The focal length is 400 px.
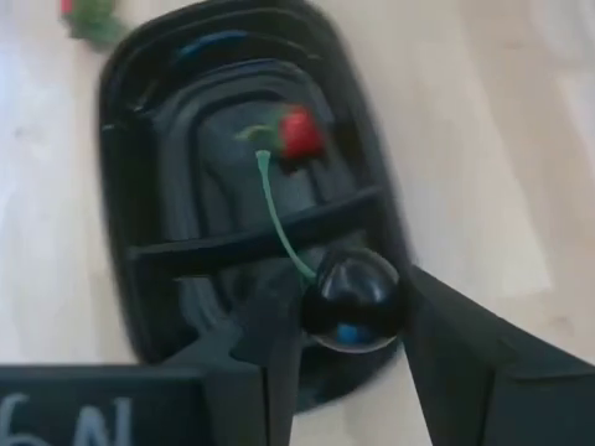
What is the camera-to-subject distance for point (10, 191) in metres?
0.285

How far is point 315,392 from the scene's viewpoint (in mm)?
191

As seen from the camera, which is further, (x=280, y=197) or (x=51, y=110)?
(x=51, y=110)

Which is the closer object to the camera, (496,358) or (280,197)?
(496,358)

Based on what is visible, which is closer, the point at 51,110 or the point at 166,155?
the point at 166,155

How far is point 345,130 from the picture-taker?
244 mm

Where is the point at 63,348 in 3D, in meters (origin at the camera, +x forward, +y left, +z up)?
(0.257, 0.145, -0.078)

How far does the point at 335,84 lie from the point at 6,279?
9.65 inches

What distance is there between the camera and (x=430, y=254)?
242mm

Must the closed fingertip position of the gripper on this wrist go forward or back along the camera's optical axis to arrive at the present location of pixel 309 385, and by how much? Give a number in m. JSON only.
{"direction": "forward", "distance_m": 0.084}

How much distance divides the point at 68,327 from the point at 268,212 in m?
0.146

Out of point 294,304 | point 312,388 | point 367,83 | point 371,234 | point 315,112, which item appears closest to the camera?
point 294,304

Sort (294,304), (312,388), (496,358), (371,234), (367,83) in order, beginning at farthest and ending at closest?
(367,83) > (371,234) > (312,388) > (294,304) > (496,358)

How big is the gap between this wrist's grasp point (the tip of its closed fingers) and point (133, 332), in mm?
138

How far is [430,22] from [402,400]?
0.246 meters

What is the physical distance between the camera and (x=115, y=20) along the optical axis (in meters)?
0.299

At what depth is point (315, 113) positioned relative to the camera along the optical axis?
9.68 inches

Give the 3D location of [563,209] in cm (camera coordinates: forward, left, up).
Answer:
(23.8, -16.2, 0.8)

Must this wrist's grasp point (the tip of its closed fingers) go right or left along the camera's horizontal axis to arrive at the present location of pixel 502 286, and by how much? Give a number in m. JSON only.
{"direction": "right", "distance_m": 0.106}

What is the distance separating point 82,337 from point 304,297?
0.701 feet

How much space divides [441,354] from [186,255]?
0.591ft

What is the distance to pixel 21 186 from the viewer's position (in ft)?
0.934

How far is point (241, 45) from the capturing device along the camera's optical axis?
0.247 m

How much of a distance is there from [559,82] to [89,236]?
32.3 cm

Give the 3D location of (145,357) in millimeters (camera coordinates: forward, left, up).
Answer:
(201, 74, -66)

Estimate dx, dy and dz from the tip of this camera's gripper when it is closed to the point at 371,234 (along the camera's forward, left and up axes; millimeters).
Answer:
(114, -25, 12)

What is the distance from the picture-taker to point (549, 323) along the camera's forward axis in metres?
0.225
